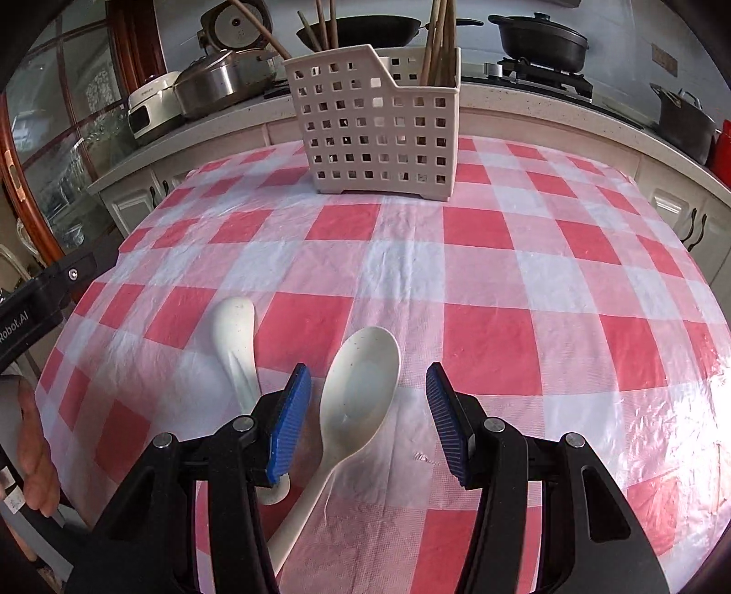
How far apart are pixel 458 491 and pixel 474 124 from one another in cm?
47.3

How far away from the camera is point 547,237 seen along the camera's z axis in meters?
0.20

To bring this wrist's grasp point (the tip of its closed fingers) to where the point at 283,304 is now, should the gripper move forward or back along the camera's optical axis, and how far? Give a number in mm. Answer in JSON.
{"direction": "forward", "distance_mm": 53}

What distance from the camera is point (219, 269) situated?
8.59 inches

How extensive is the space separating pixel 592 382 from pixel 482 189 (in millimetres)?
213

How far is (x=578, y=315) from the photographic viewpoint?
0.15 metres

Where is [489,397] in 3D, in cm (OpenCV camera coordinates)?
(6.1, 4.7, 12.5)

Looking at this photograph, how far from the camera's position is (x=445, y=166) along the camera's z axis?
0.22 metres

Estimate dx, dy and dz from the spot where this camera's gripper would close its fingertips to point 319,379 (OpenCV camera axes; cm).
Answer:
(-2.6, 0.4, 1.4)

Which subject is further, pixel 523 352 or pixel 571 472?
pixel 523 352

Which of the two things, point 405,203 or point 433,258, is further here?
point 405,203

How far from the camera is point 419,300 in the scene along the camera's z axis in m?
0.17

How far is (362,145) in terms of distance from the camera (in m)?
0.22

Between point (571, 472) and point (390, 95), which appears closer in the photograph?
point (571, 472)

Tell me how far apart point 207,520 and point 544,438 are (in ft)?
0.57

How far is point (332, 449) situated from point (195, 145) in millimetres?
634

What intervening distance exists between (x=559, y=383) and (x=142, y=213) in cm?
100.4

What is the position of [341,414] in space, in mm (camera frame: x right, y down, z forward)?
(-11, 51, 121)

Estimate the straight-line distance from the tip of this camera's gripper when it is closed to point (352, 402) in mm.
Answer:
14

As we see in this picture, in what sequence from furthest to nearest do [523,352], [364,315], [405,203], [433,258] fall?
[405,203] > [433,258] > [364,315] > [523,352]

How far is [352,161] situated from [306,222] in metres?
0.07

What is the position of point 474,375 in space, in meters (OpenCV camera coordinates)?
(0.055, 0.038, 0.134)

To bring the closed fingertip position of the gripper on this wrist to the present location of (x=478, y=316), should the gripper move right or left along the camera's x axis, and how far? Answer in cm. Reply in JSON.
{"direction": "right", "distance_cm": 6.5}

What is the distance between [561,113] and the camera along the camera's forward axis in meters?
0.29

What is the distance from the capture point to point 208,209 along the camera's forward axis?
31.0 cm

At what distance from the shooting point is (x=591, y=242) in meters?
0.19

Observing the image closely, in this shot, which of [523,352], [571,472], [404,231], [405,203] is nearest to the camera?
[571,472]
